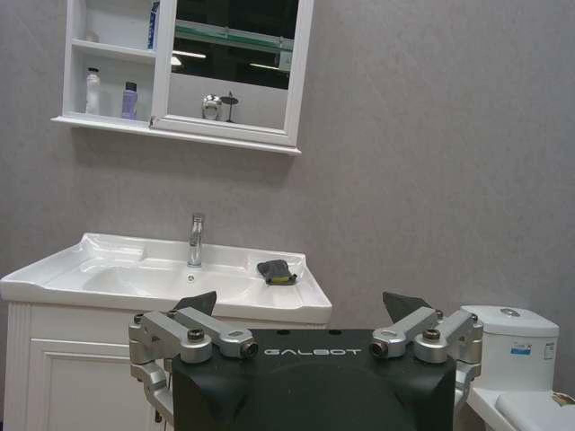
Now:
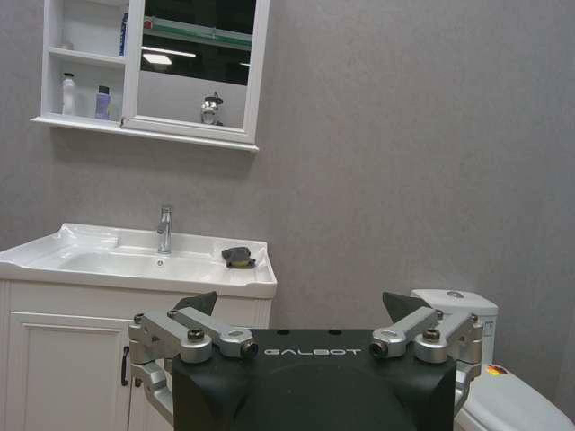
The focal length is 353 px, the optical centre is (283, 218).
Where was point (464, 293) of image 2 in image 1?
[520, 311]
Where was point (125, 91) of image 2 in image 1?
[155, 87]
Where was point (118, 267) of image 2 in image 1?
[145, 282]
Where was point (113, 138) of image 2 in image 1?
[140, 140]
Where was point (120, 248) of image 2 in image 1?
[147, 261]
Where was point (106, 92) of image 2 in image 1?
[133, 88]
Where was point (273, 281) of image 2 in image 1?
[327, 304]
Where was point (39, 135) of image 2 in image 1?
[60, 136]
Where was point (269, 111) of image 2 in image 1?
[310, 111]
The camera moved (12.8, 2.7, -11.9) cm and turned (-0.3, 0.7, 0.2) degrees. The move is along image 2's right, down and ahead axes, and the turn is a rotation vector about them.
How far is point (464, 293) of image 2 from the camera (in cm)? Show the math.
Match in image 1: (520, 311)
Lens distortion: small
Without the rotation = (520, 311) rotated by (0.3, -0.7, -0.2) degrees = (514, 307)
Disparity in x = 514 − 464 = 50 px
Pixels from centre = 514 − 283 = 231 px
Depth = (focal length × move right − pixels from centre × move ahead) ÷ disparity = (353 × 12.8 − 231 × (-11.9)) ÷ 50 = (4518.4 − (-2748.9)) ÷ 50 = 7267.3 ÷ 50 = 145.3 cm
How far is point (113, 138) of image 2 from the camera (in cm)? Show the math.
Match in image 1: (140, 140)
Lens distortion: small
Without the rotation = (140, 140) rotated by (0.3, -0.7, -0.2) degrees = (135, 138)
Disparity in x = 135 − 113 = 22 px
Pixels from centre = 135 − 283 = -148 px
Depth = (focal length × move right − pixels from centre × move ahead) ÷ disparity = (353 × 12.8 − (-148) × (-11.9)) ÷ 22 = (4518.4 − 1761.2) ÷ 22 = 2757.2 ÷ 22 = 125.3 cm
